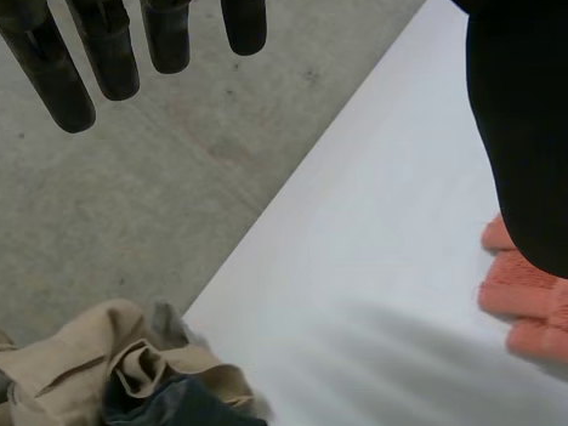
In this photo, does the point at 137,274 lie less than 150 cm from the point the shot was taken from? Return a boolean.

True

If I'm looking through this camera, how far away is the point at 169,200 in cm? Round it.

67 cm.

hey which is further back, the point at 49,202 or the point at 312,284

The point at 49,202.

